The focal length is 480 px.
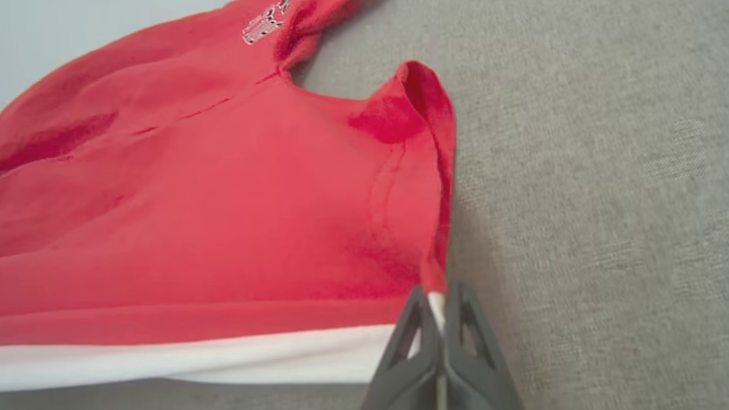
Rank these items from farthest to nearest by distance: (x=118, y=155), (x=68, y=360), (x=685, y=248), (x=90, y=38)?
(x=90, y=38), (x=118, y=155), (x=68, y=360), (x=685, y=248)

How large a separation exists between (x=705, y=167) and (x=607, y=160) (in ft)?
0.10

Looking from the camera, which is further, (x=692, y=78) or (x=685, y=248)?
(x=692, y=78)

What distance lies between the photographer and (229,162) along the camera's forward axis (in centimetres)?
23.9

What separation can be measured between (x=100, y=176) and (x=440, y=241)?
20.2 cm

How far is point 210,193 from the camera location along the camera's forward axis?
0.749 ft

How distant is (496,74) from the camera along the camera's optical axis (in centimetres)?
20.8

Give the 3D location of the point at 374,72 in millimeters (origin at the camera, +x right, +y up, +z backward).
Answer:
(6, 65, -254)

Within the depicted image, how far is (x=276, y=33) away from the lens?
0.31 meters

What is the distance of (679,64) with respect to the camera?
164 millimetres

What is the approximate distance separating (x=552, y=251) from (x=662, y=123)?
61 mm

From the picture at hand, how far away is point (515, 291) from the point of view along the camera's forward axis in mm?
142

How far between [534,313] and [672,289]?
4.0cm

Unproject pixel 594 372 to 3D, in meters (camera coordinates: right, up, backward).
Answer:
(0.062, -0.045, -0.116)

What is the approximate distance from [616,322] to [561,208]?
4.5cm

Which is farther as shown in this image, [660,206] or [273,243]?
[273,243]

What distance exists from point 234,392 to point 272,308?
0.113 feet

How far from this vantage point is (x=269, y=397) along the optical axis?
0.16 m

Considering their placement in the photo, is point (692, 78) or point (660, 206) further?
point (692, 78)

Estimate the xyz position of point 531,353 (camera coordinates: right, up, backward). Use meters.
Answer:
(0.048, -0.043, -0.128)

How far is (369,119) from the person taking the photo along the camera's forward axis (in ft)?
0.70

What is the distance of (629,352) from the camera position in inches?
4.49

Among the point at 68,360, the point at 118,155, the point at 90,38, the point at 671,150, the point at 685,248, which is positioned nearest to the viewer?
the point at 685,248
